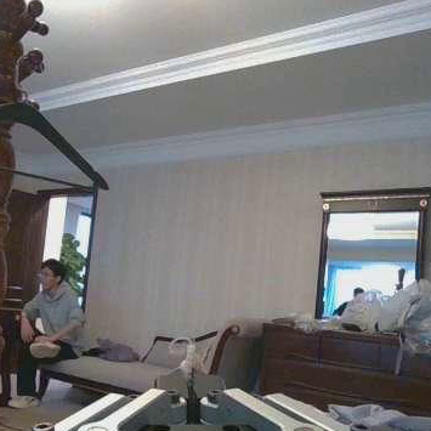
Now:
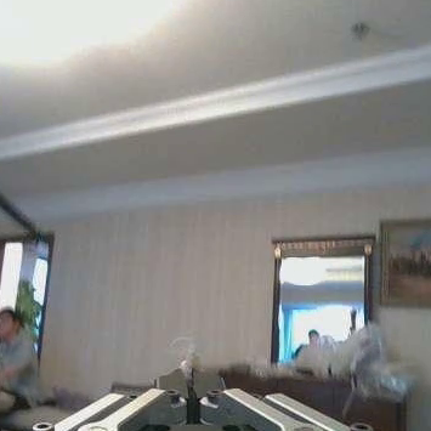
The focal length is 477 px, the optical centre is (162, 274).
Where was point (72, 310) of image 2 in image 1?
[115, 263]
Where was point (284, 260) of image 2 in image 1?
[333, 214]
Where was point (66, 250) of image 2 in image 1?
[109, 204]
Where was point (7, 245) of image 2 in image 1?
[52, 199]
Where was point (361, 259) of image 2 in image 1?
[415, 213]
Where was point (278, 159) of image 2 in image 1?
[331, 108]
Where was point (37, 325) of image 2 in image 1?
[80, 279]
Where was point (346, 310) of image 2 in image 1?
[394, 268]
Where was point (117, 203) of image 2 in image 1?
[161, 155]
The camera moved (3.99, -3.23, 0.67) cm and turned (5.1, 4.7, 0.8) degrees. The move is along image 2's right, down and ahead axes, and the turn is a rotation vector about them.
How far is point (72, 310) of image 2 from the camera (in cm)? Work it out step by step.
In image 1: (115, 263)
Lens distortion: small
With the camera's turn undone = (115, 263) rotated by (-5.1, -4.7, -0.8) degrees = (75, 307)
Parallax in x = 75 - 72 = 3 px, too small to triangulate
Depth by eye ≈ 469.1 cm
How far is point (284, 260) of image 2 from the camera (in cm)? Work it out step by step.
In image 1: (333, 214)
Lens distortion: small
With the camera's turn undone = (333, 214) rotated by (-5.1, -4.7, -0.8) degrees = (288, 256)
Parallax in x = 288 - 284 = 4 px, too small to triangulate
Depth by eye ≈ 365.9 cm
